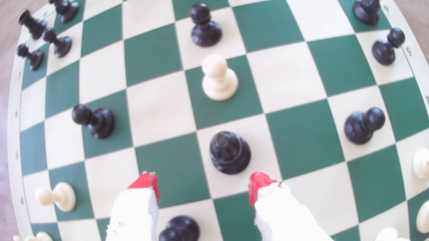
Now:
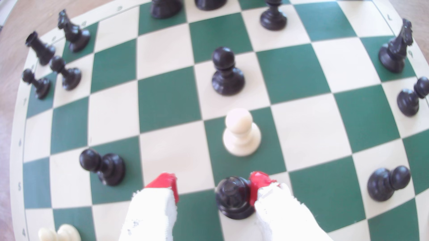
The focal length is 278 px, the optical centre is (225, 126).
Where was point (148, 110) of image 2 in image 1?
[134, 65]
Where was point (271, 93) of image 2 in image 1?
[247, 42]
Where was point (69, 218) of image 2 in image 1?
[63, 176]
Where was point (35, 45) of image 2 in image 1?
[27, 22]
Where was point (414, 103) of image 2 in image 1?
[389, 52]
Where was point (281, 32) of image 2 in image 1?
out of view
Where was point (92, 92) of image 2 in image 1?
[82, 55]
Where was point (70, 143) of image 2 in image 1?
[63, 105]
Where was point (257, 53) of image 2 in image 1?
[233, 8]
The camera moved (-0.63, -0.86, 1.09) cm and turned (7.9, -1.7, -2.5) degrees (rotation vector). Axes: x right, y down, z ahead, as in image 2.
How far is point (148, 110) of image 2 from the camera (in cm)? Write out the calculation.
In image 1: (134, 65)
Lens distortion: too large to triangulate
Depth: about 15.6 cm
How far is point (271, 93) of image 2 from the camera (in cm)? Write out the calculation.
In image 1: (247, 42)
Lens distortion: small
Corrected for the turn = (247, 42) rotated by (-7.9, 1.7, 2.5) degrees = (257, 83)
Parallax in x = 257 - 271 = -14 px
Pixels from centre = 257 - 225 = 32 px
Depth = (focal length * move right - pixels from centre * move ahead) / parallax = (278 * (-0.63) - 32 * 1.09) / (-14) = (-175.14 - 34.88) / (-14) = -210.02 / (-14) = 15.0 cm
